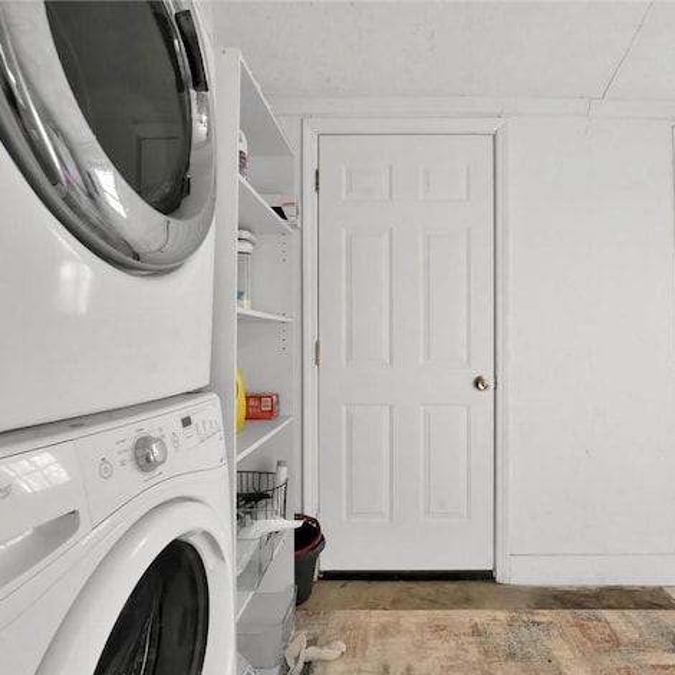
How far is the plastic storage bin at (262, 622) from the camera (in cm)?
157.1
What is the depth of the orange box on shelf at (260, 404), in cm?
176.8
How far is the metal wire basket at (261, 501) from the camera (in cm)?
176.4
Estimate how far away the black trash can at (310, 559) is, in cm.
202.9
